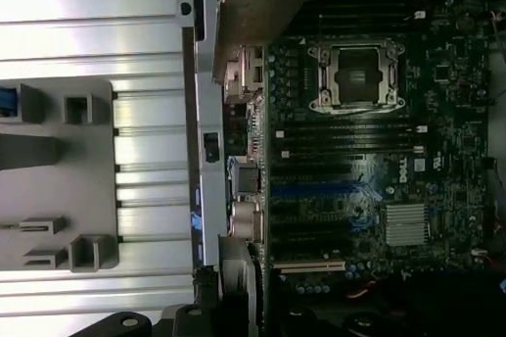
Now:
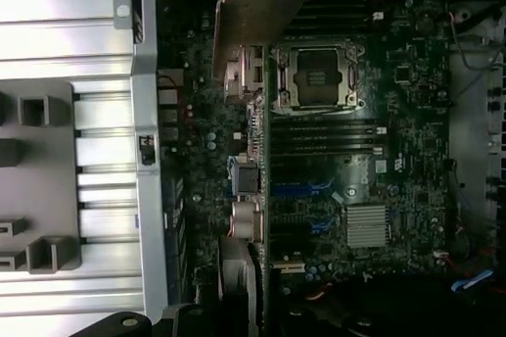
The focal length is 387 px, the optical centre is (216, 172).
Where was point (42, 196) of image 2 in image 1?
[81, 194]
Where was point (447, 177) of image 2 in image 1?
[486, 176]
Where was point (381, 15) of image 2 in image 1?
[423, 14]
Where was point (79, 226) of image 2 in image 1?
[117, 225]
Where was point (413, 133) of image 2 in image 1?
[452, 132]
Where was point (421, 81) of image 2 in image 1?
[460, 80]
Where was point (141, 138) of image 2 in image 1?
[206, 135]
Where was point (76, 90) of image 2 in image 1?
[115, 89]
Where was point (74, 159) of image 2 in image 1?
[113, 157]
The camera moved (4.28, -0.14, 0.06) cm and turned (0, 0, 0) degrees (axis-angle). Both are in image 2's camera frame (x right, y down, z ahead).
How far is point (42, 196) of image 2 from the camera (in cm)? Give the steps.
In image 1: (81, 194)
Lens distortion: small
Corrected for the turn = (81, 194) rotated by (0, 0, 0) degrees = (81, 194)
Shift in x = 81 - 42 = 39 px
Pixels from centre = 81 - 216 = -135 px
Depth = (focal length * move right - pixels from centre * move ahead) / shift = (387 * 4.28 - (-135) * 0.06) / 39 = (1656.36 - (-8.1)) / 39 = 1664.46 / 39 = 42.7 cm
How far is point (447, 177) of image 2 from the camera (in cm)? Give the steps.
In image 1: (486, 176)
Lens distortion: small
Corrected for the turn = (486, 176) rotated by (0, 0, 0) degrees = (486, 176)
Shift in x = 486 - 447 = 39 px
Pixels from centre = 486 - 216 = 270 px
Depth = (focal length * move right - pixels from centre * move ahead) / shift = (387 * 4.28 - 270 * 0.06) / 39 = (1656.36 - 16.2) / 39 = 1640.16 / 39 = 42.1 cm
